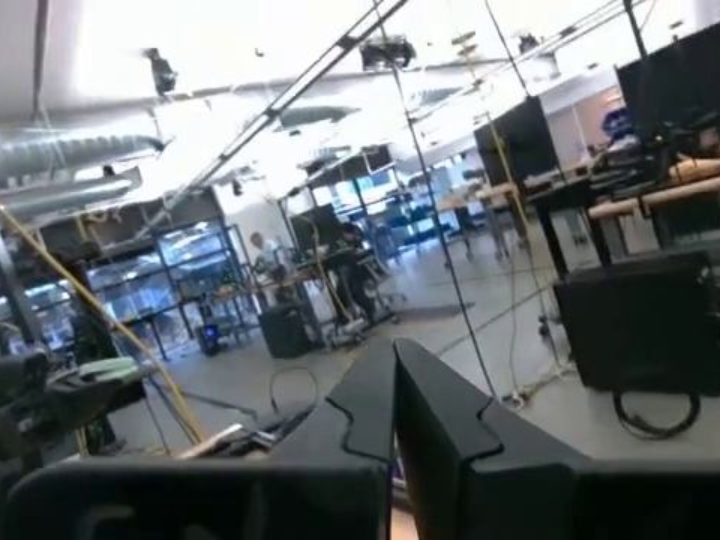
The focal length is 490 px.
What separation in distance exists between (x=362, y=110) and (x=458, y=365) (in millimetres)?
3317

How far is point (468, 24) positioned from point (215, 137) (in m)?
2.917

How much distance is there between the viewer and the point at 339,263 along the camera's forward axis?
4972 millimetres

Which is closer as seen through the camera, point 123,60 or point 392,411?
point 392,411

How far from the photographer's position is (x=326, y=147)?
5525 mm

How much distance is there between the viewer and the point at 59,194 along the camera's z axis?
488.8cm

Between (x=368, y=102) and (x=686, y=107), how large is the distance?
10.287 feet

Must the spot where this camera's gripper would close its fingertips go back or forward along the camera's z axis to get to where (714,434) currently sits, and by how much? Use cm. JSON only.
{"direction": "forward", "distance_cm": 172.0}

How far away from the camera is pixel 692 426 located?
75.08 inches

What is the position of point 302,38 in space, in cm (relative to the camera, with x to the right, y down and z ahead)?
(-53.6, -214.6, 446.9)

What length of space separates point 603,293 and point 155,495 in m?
2.468

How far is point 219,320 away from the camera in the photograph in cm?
548.8

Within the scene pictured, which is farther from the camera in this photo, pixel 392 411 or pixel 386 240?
pixel 386 240

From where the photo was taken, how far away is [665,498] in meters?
0.036

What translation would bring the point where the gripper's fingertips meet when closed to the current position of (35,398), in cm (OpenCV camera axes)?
(-39.7, 13.5, 45.8)

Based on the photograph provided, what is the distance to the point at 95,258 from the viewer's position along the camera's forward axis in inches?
208.57

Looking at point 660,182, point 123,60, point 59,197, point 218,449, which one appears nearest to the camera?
point 218,449

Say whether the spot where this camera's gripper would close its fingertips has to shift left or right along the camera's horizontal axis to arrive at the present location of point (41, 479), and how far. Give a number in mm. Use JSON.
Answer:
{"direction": "left", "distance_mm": 31}

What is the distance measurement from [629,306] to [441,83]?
153.84 inches

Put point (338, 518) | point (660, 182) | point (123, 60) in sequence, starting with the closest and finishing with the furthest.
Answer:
point (338, 518) → point (660, 182) → point (123, 60)

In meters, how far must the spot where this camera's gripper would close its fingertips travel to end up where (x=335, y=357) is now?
4.466

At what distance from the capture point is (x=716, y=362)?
1996 millimetres

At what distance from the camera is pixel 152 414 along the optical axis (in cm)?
439.3

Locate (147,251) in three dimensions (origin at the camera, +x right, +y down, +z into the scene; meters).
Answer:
(-2.406, -0.212, 5.433)

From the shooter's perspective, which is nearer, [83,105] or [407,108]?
[83,105]

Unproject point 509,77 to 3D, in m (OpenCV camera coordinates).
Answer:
(1.579, -2.040, 5.145)

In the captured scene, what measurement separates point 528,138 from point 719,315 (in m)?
1.465
